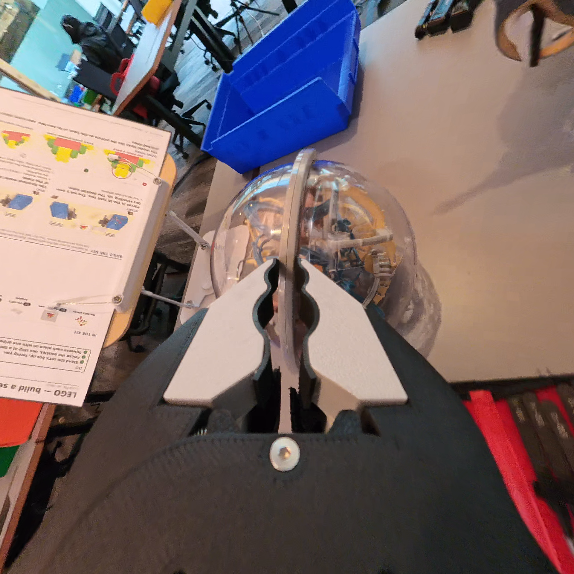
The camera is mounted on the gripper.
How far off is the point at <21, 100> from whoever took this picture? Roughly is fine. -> It's 15 inches away.
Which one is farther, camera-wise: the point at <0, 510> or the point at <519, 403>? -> The point at <0, 510> lies farther out.
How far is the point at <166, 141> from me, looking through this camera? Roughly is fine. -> Close to 16 inches.
